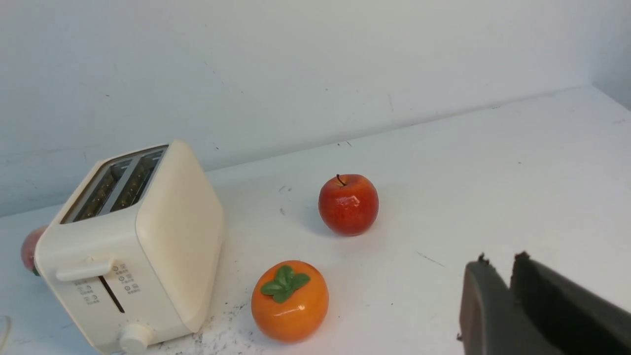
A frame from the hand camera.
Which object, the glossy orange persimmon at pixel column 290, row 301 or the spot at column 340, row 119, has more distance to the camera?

That's the spot at column 340, row 119.

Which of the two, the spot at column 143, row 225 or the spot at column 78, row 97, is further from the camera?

Probably the spot at column 78, row 97.

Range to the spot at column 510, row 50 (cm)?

76.3 centimeters or so.

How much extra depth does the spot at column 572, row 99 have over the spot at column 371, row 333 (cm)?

It's 30.0 centimeters deeper.

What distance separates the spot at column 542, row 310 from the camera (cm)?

It's 8.8 centimeters away.

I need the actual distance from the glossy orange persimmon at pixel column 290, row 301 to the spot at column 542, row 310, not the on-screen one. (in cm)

Approximately 37.6 centimeters.

